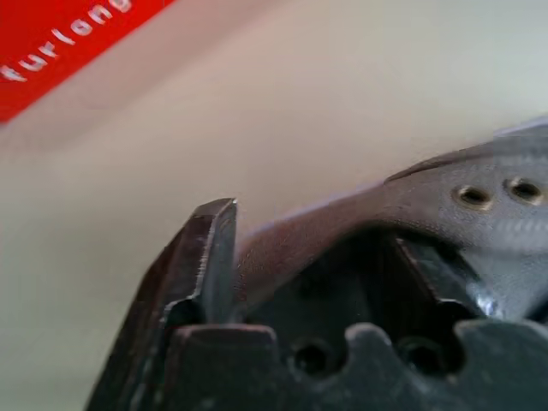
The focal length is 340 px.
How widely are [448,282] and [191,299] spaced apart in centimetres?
5.0

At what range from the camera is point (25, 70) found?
0.407 ft

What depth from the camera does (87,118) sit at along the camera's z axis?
0.468 feet

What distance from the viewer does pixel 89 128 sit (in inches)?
5.62

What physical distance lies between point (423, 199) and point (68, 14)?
125mm

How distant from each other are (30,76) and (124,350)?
0.402 ft

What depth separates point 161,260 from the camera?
7.2cm

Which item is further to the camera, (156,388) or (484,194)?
(484,194)

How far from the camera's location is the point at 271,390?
49mm

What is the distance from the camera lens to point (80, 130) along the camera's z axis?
0.14 metres

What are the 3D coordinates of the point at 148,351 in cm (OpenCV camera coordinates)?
(-2.0, 2.5, 5.6)

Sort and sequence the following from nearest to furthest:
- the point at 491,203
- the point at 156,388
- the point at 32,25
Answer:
the point at 156,388, the point at 491,203, the point at 32,25

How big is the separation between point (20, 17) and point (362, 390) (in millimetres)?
136

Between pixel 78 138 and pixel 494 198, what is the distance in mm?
152

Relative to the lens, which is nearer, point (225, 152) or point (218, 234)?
point (218, 234)

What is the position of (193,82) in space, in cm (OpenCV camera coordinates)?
(-3.2, -5.1, 14.0)

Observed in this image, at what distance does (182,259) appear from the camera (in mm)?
69

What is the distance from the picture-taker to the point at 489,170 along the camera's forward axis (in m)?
0.09

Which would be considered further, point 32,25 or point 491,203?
point 32,25

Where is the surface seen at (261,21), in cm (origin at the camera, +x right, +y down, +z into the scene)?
(-0.3, -7.5, 13.9)

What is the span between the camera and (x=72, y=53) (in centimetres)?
13.0

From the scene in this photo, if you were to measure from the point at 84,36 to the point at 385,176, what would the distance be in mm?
124

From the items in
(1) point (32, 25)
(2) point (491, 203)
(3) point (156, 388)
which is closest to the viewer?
(3) point (156, 388)
